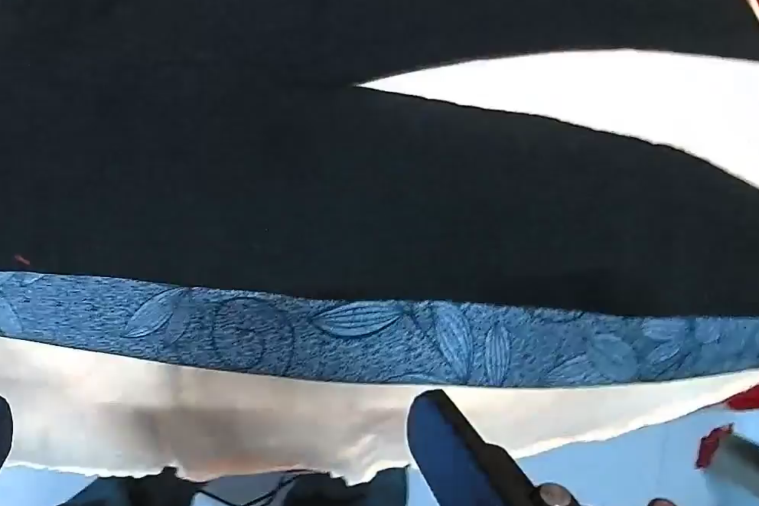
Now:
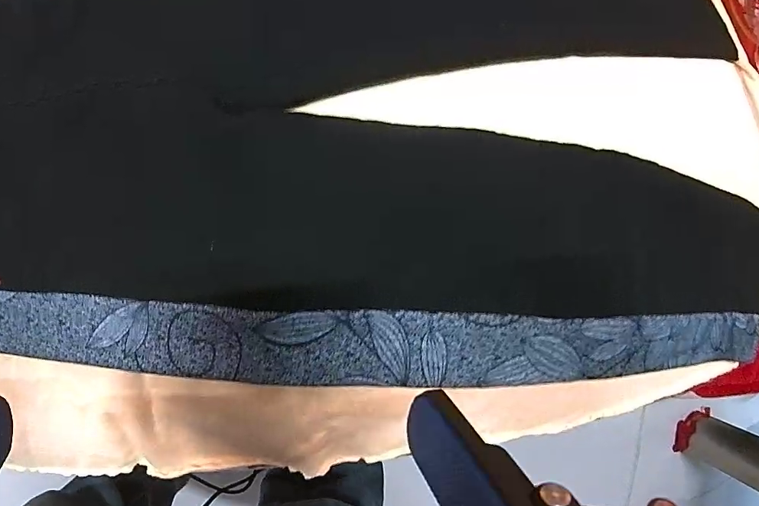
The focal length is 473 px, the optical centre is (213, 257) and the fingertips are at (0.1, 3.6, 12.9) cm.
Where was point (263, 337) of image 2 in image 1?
[319, 328]
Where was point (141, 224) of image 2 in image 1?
[188, 204]
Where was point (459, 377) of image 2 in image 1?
[520, 377]
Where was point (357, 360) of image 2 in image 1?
[419, 356]
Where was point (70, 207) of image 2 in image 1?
[109, 185]
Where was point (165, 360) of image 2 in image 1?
[209, 351]
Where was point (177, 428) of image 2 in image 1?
[215, 427]
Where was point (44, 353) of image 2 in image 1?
[74, 341]
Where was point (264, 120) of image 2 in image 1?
[317, 99]
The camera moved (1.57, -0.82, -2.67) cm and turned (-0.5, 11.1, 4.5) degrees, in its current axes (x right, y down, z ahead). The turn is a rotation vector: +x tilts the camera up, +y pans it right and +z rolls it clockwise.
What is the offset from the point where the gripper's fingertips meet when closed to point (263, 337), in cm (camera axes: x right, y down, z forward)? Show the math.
In image 1: (319, 328)
Lens distortion: too large to triangulate
Depth ≈ 30.0 cm
Right of the camera = (x − centre x) × depth ÷ focal length = (263 − 213) × 30.0 ÷ 473 = 3.2 cm
Down from the camera = (y − centre y) × depth ÷ focal length = (337 − 257) × 30.0 ÷ 473 = 5.1 cm
Offset = (right, down, depth) − fingertips = (3.2, 5.1, 30.0) − (0.1, 3.6, 12.9) = (3.1, 1.5, 17.1) cm
If I closed now, would that point be between the fingertips? no
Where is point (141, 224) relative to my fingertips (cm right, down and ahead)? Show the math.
In image 1: (188, 204)
Lens distortion: too large to triangulate
Depth ≈ 32.4 cm
Right of the camera = (x − centre x) × depth ÷ focal length = (141 − 213) × 32.4 ÷ 473 = -4.9 cm
Down from the camera = (y − centre y) × depth ÷ focal length = (224 − 257) × 32.4 ÷ 473 = -2.3 cm
Offset = (right, down, depth) − fingertips = (-4.9, -2.3, 32.4) − (0.1, 3.6, 12.9) = (-5.0, -5.9, 19.5) cm
If I closed now, would that point be between the fingertips? no
